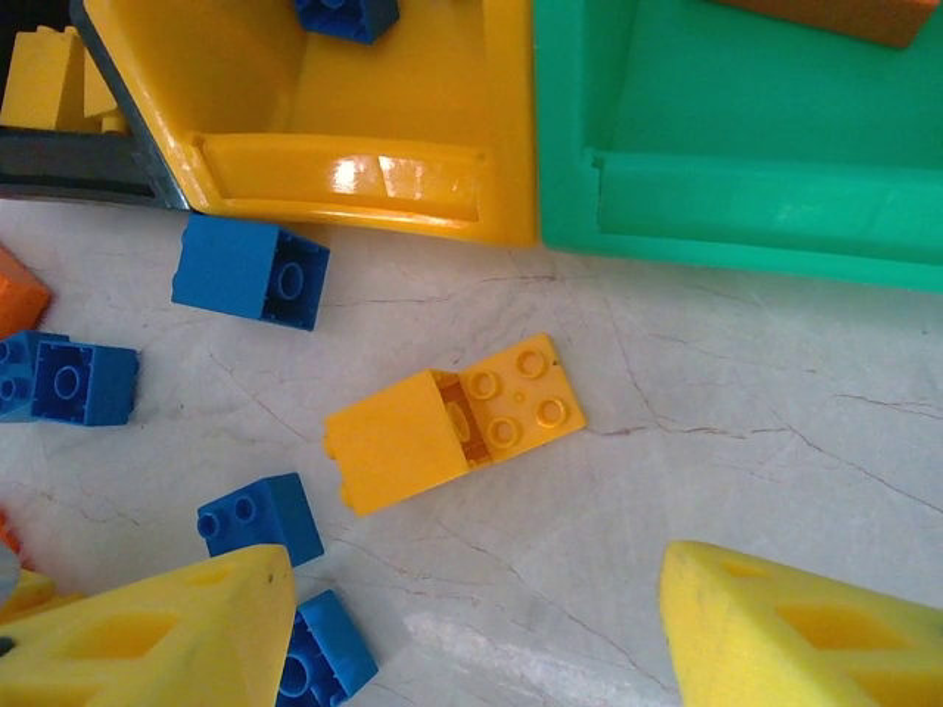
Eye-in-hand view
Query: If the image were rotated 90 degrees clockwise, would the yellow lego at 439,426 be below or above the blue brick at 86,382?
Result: below
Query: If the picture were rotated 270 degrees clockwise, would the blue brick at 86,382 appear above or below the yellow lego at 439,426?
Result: below
